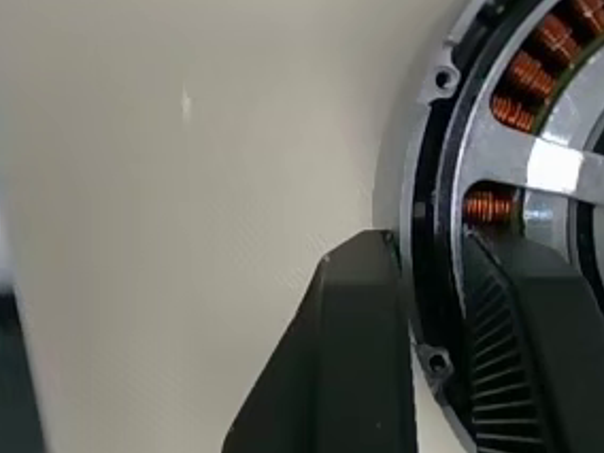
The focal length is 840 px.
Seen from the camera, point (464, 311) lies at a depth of 3.8 inches.
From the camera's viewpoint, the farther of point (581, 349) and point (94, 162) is point (94, 162).
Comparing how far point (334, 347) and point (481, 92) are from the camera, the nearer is point (334, 347).
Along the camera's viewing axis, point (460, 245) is 4.1 inches out.
